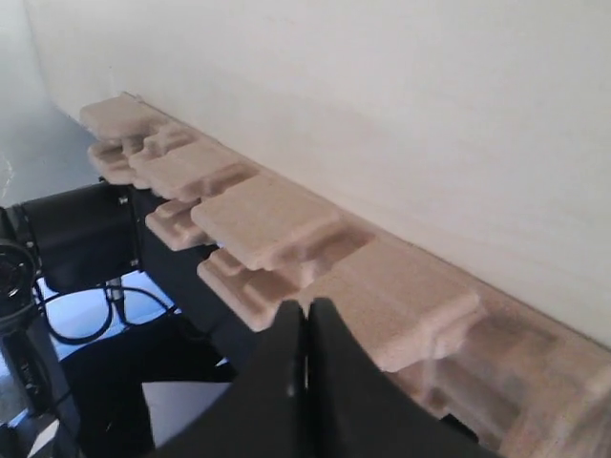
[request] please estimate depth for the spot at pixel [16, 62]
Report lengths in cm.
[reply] I'd estimate 78.2 cm.
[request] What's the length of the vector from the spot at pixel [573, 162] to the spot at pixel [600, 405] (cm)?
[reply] Roughly 7.8 cm.
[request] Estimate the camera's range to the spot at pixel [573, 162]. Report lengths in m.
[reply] Close to 0.150 m.
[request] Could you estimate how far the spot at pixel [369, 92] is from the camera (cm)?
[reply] Roughly 21.1 cm.
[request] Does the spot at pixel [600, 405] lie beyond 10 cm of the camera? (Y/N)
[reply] Y
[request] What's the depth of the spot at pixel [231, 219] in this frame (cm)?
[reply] Around 25.8 cm.
